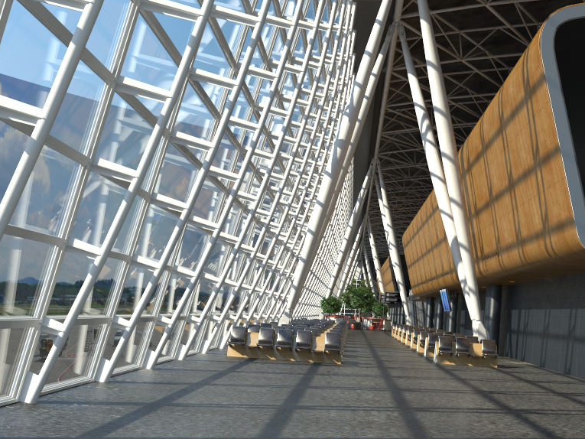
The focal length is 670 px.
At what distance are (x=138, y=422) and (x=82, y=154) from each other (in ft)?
11.4

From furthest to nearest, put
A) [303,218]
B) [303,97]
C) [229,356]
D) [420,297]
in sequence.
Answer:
1. [420,297]
2. [303,218]
3. [303,97]
4. [229,356]

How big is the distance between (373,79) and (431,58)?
5593 mm

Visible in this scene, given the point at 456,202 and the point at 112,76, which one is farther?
the point at 456,202

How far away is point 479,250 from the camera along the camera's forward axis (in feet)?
83.6

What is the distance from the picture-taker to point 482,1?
31.2 meters

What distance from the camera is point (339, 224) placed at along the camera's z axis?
54712mm

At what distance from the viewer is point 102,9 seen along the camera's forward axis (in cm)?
842

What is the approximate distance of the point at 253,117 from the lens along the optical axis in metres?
17.9

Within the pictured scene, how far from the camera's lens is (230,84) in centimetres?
1179

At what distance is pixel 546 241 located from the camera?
17214 mm

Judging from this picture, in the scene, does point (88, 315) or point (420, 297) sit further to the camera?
point (420, 297)

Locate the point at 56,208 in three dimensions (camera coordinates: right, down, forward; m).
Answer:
(-3.00, -0.14, 8.54)

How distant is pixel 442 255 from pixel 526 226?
53.6ft

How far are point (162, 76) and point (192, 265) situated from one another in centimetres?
613

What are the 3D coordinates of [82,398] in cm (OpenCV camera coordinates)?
(-302, 255, 934)

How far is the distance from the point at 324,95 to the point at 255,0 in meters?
8.14

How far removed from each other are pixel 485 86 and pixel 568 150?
116 ft

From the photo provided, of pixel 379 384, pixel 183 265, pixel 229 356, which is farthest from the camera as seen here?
pixel 229 356

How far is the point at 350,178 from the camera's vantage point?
5515 cm

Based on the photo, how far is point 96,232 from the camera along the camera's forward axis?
32.7ft

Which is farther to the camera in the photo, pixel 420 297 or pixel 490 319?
pixel 420 297

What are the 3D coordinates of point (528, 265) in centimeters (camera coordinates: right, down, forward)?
(680, 136, 1986)
